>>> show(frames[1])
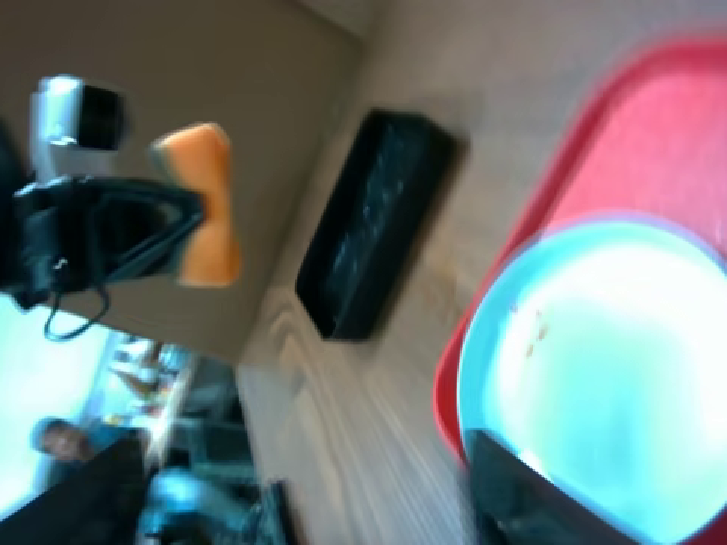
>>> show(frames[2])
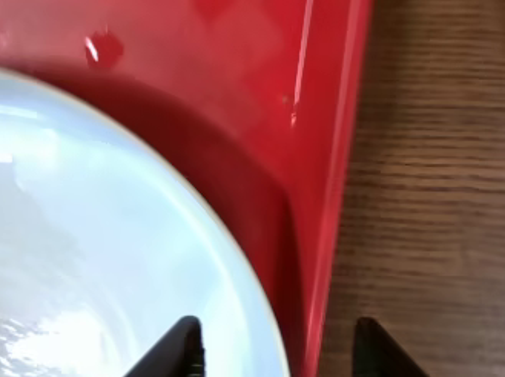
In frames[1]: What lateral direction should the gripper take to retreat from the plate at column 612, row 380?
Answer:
Left.
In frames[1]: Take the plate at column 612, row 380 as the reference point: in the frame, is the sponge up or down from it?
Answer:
Up.
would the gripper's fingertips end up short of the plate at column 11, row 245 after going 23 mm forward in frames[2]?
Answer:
Yes.
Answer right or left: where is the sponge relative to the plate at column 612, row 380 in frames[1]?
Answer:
Left.
